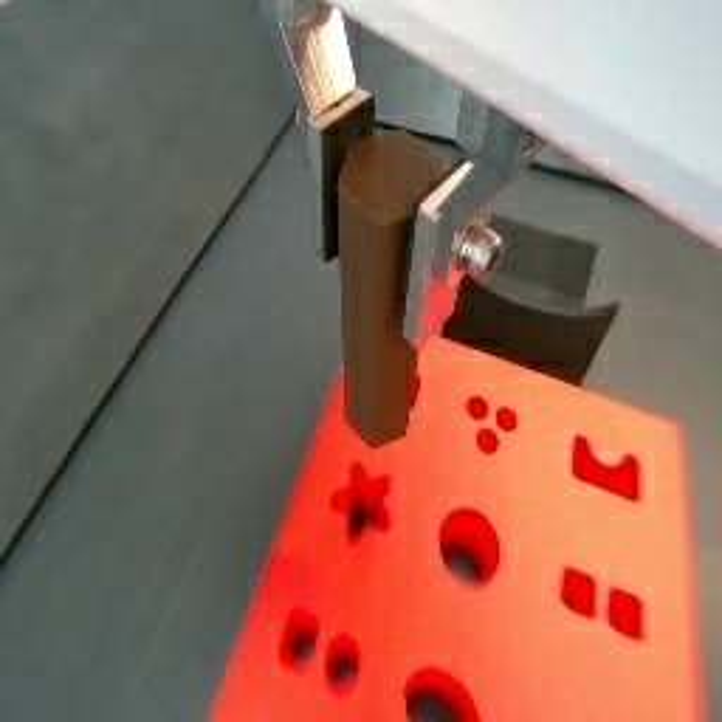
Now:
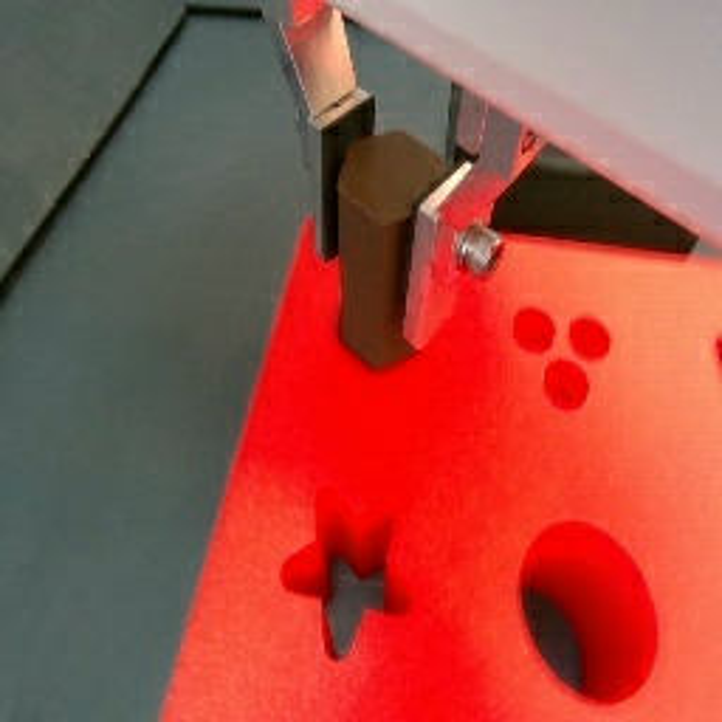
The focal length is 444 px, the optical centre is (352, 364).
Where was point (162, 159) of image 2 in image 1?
[273, 220]
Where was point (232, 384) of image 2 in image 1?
[306, 379]
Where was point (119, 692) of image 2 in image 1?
[236, 521]
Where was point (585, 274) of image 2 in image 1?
[506, 366]
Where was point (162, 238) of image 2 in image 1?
[270, 277]
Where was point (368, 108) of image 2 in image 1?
on the gripper
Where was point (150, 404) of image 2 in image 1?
[258, 380]
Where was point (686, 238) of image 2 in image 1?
[586, 355]
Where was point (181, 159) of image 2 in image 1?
[286, 223]
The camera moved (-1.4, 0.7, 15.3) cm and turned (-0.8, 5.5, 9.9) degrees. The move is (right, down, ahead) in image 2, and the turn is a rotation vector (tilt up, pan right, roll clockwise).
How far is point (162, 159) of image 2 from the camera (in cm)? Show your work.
Match in image 1: (273, 220)
Lens distortion: small, but non-square pixels can throw off triangulation
Depth by eye ≈ 31.2 cm
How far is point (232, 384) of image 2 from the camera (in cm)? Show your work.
Match in image 1: (306, 379)
Lens distortion: small
With the camera's turn undone = (306, 379) rotated by (0.8, -5.5, -9.9) degrees = (265, 384)
Parallax in x = 265 - 232 = 33 px
Pixels from centre = 265 - 352 = -87 px
Depth = (focal length * move right - pixels from centre * move ahead) / parallax = (444 * (-1.4) - (-87) * 15.3) / 33 = (-621.6 - (-1331.1)) / 33 = 709.5 / 33 = 21.5 cm
